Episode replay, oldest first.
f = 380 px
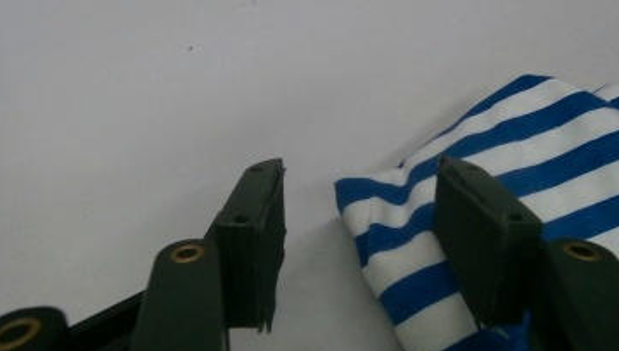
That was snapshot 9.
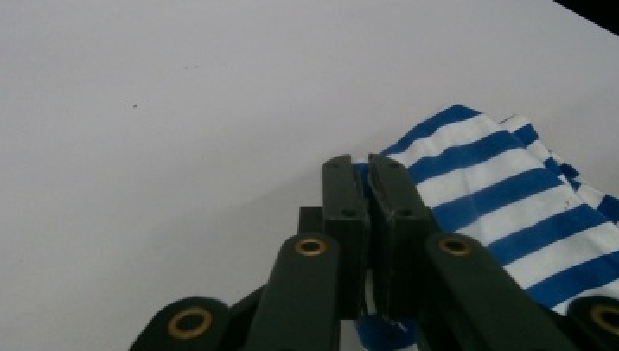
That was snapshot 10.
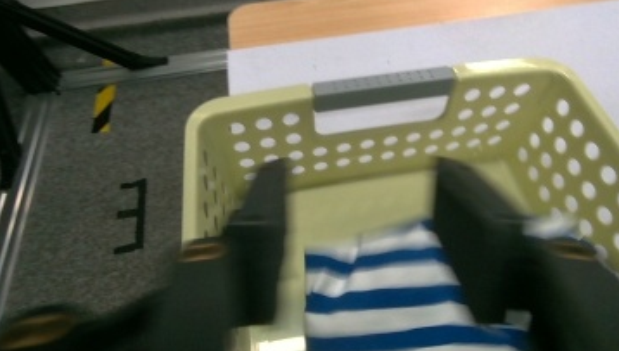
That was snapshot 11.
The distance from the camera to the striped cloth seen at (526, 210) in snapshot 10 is 12.4 cm.
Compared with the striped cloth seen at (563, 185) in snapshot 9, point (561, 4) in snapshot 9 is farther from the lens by 9.9 cm.
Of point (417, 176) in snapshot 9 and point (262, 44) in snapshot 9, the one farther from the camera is point (262, 44) in snapshot 9.
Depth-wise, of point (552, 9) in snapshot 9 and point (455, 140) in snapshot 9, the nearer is point (455, 140) in snapshot 9.
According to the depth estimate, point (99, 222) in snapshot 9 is 13.3 cm from the camera.
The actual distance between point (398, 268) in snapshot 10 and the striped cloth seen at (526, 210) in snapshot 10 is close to 7.1 cm.
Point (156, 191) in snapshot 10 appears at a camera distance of 17.5 cm.
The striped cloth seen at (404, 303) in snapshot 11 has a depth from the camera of 20.2 cm.
